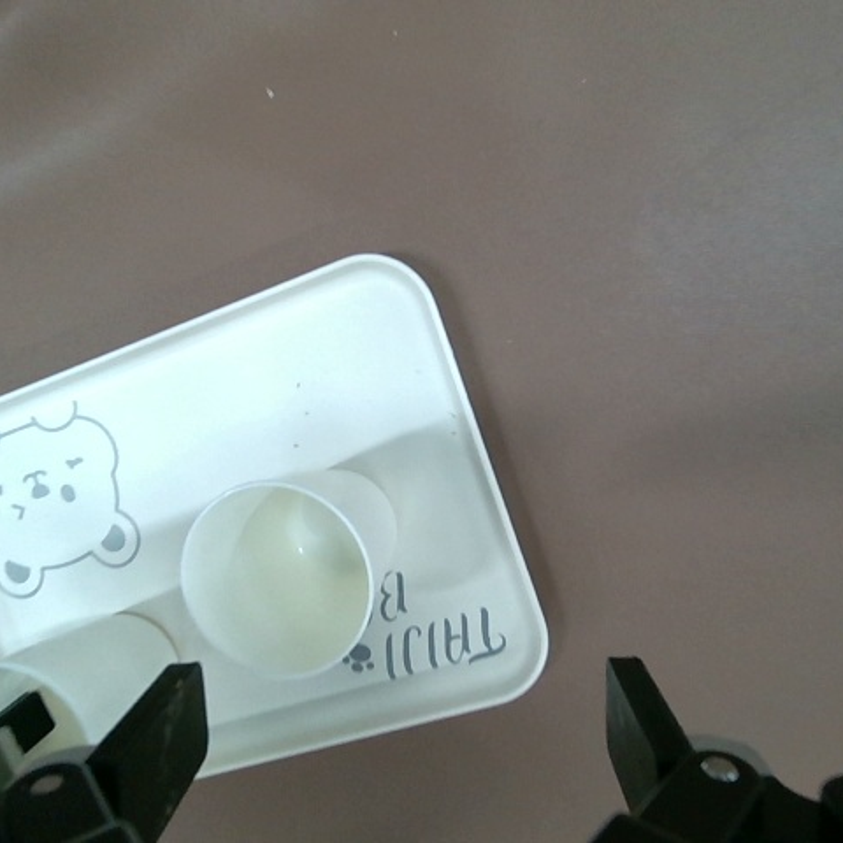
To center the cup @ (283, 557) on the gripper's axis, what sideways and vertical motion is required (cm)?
Shift 7.2cm left and 2.8cm down.
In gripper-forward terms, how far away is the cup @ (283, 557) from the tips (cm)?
Looks like 17.8cm.
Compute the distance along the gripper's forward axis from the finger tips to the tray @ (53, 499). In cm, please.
Around 20.0cm forward.
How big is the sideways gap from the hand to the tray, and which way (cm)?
That's 19.9cm left.
